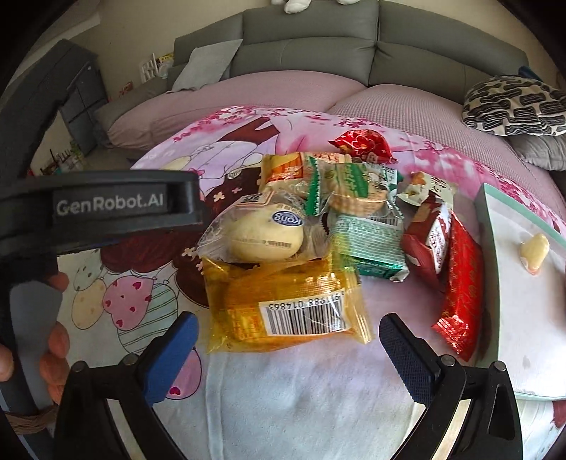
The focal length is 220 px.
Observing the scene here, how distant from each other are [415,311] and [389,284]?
31 millimetres

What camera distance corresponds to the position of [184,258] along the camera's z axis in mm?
191

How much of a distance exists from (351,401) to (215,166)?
0.29m

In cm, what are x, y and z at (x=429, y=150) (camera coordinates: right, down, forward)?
(22.7, -15.7, 26.5)

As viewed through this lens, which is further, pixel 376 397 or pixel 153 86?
pixel 153 86

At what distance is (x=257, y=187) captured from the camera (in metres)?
0.24

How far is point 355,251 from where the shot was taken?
149 mm

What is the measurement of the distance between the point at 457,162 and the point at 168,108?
3.433 feet

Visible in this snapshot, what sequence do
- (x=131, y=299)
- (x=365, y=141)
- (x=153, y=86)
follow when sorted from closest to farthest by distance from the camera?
(x=131, y=299) → (x=365, y=141) → (x=153, y=86)

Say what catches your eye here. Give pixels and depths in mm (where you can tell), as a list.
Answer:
- clear-wrapped pale bun [265, 236]
- black-and-white patterned cushion [513, 106]
- grey sofa [307, 45]
- pale green tray [495, 269]
- small yellow sweet [533, 251]
- barcode [287, 311]: 111 mm

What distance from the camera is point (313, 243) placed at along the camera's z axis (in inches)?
5.20

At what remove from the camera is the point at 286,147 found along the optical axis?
274 mm

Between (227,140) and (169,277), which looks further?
(227,140)

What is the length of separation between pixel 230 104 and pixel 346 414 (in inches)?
27.77

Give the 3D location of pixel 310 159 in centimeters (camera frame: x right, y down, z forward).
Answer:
(2.1, -8.0, 18.2)

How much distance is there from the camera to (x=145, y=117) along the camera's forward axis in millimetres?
774

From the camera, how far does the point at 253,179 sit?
0.801 ft

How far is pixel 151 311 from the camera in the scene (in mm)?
160
